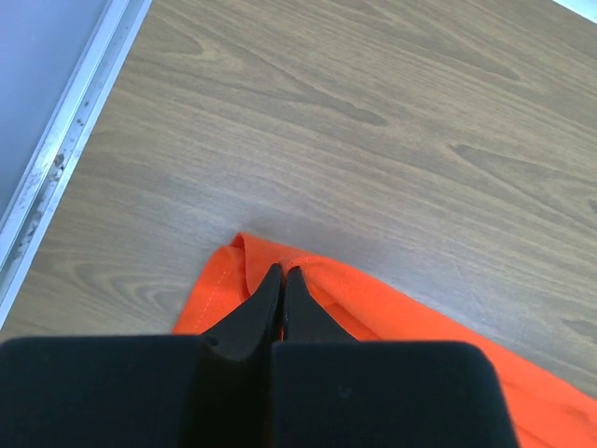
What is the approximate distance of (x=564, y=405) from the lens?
0.870ft

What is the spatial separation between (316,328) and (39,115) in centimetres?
26.4

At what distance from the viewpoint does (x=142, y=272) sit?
229mm

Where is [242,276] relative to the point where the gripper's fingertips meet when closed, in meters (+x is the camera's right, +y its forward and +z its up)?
(-0.031, 0.085, -0.014)

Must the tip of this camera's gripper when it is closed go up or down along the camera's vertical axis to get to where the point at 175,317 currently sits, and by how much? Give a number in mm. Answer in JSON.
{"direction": "down", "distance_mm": 40}

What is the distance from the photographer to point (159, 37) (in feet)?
0.780

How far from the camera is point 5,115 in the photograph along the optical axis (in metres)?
0.225

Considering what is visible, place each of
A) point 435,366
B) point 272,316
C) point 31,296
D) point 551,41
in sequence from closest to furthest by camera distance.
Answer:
point 435,366 < point 272,316 < point 31,296 < point 551,41

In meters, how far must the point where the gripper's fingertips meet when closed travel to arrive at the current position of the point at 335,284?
0.095

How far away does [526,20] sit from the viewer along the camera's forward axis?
279 mm

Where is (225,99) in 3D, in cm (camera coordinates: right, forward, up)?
(-5.1, 24.2, 8.6)

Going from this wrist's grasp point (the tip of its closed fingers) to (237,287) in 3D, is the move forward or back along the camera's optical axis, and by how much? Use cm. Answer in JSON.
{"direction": "forward", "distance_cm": 8.5}

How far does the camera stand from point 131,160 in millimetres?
231

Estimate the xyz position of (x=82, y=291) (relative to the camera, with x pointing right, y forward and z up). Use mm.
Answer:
(-135, 223, -38)

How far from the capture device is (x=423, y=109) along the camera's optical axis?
10.35 inches

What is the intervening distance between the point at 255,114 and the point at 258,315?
183 mm

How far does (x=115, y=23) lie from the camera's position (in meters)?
0.248

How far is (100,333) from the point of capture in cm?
22.3

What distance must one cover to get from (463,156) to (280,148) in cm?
13.4

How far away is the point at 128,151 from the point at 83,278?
8.4 cm

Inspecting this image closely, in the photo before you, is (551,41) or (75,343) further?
(551,41)

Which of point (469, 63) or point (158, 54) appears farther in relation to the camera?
point (469, 63)

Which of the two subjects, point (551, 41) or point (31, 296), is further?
point (551, 41)

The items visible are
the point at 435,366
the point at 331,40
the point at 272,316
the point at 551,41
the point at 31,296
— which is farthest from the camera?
the point at 551,41

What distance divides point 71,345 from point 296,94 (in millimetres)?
239

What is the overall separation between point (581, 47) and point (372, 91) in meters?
0.179

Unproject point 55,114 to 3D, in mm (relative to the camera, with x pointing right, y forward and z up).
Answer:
(-168, 246, 78)
